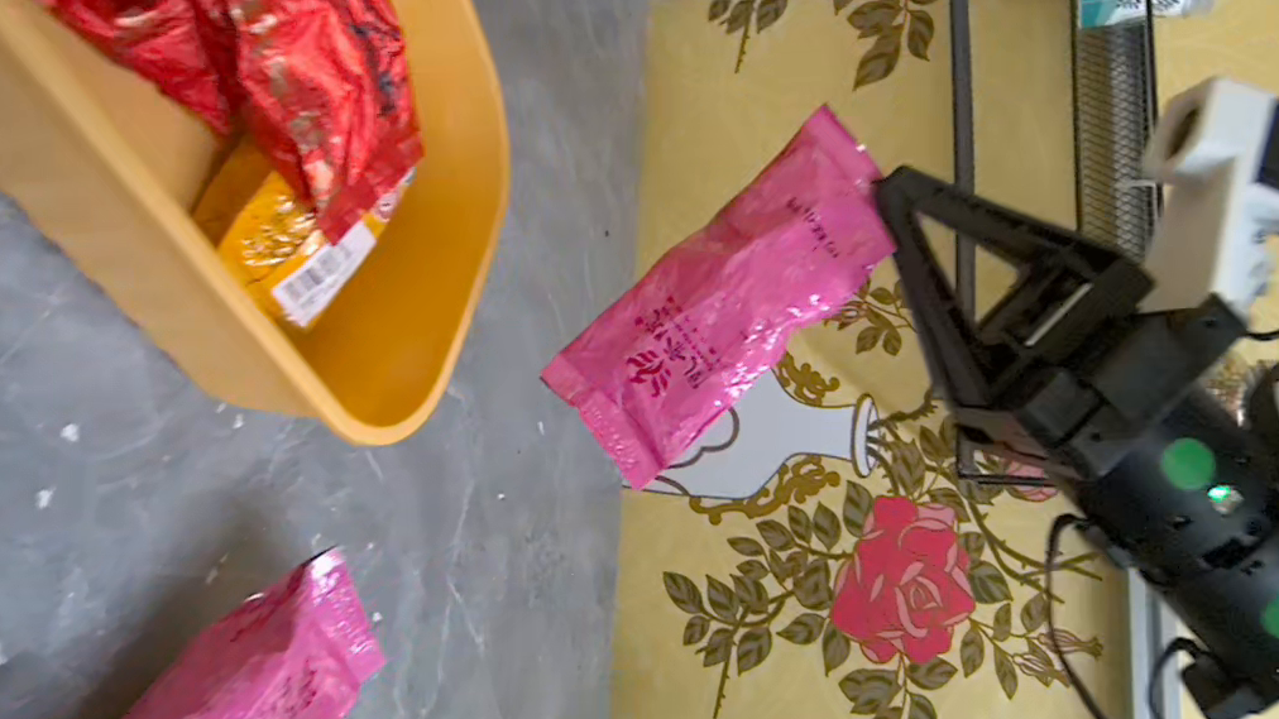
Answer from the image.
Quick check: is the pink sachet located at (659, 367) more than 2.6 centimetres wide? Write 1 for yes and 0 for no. 1
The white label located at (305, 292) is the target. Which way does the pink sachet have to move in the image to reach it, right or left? left
